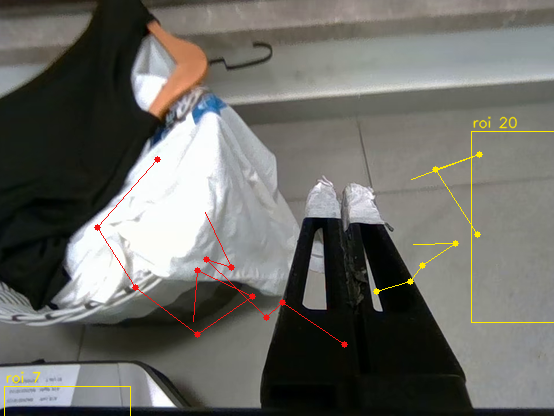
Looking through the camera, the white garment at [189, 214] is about 0.432 metres away.
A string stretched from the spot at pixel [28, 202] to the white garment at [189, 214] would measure 0.199 metres.
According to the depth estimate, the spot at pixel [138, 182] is 0.482 metres from the camera.
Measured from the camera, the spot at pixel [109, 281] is 0.420 metres away.
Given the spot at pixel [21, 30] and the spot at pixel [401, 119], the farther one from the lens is the spot at pixel [401, 119].
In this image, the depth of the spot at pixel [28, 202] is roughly 0.465 metres.
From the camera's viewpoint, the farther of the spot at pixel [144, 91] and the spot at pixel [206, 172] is the spot at pixel [144, 91].
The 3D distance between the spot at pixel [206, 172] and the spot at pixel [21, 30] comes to 0.665 metres.
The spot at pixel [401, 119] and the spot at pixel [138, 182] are 0.715 metres apart.
